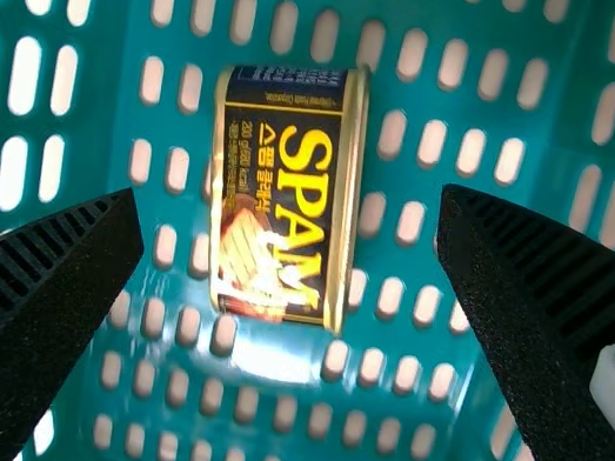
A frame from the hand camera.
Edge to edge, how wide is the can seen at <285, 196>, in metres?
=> ~0.051 m
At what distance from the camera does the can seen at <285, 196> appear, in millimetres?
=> ~160 mm
